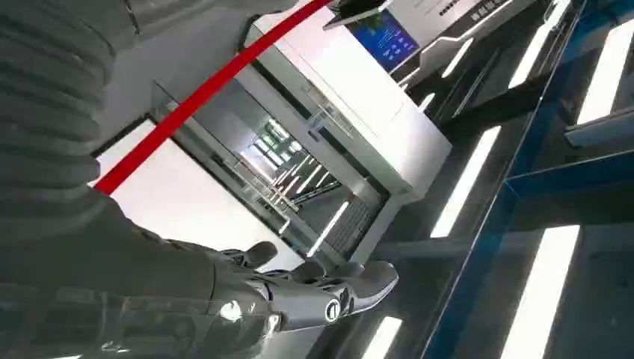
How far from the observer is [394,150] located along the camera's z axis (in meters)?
3.254

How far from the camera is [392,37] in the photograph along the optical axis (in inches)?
254.46

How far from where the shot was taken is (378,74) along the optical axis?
338.1 centimetres

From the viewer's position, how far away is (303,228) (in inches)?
127.95

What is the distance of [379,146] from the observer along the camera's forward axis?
319.7cm

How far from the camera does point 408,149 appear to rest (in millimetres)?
3318
